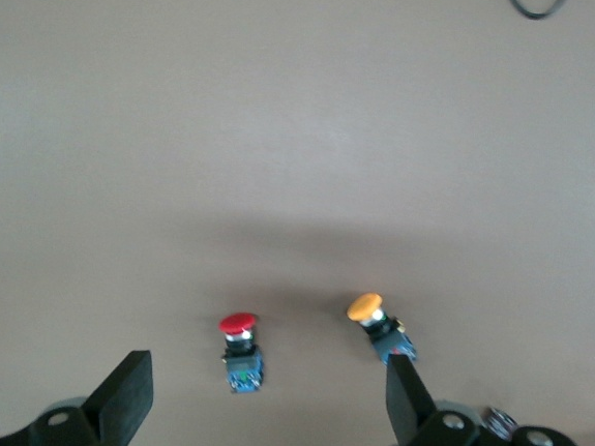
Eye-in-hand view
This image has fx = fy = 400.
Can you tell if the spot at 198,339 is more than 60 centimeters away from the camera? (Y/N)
N

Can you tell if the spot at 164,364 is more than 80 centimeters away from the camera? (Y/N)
N

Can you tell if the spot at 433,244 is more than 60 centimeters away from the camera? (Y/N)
N

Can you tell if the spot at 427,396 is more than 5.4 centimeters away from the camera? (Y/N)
Y

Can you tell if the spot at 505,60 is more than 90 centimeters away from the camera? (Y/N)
N

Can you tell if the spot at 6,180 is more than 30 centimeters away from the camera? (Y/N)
Y

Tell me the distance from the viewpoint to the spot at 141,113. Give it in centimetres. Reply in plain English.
42.6 centimeters.

